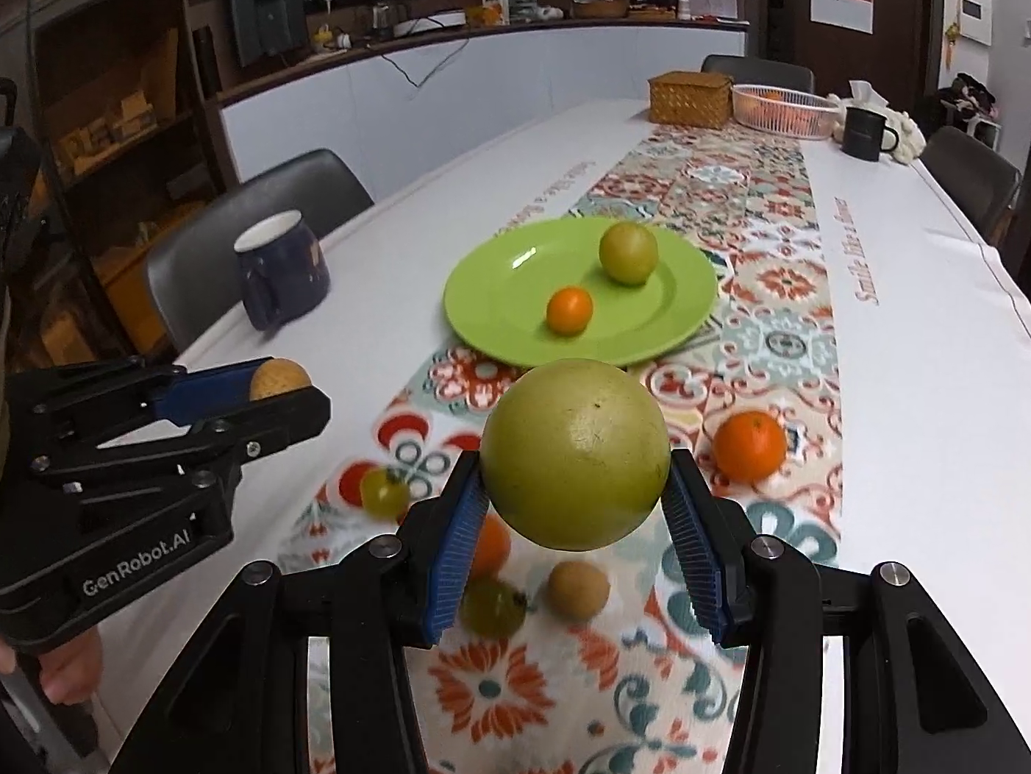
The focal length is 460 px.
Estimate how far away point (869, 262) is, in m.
0.398
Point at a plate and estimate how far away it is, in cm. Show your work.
Position in the image: (501, 288)
Endpoints: (444, 294), (715, 288)
Size in pixels = √((715 - 444)² + (294 - 288)²) = 271 px
Physical size ≈ 21.2 cm
Depth = focal length · physical size / size in pixels = 460 · 21.2 / 271 = 36.0 cm
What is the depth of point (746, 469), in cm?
21.1
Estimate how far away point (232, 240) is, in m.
0.447
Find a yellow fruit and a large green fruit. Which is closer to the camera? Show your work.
Yellow fruit: pixel (627, 251), depth ≈ 34.6 cm
Large green fruit: pixel (574, 450), depth ≈ 9.3 cm
Comparison: 9.3 < 34.6
Answer: large green fruit
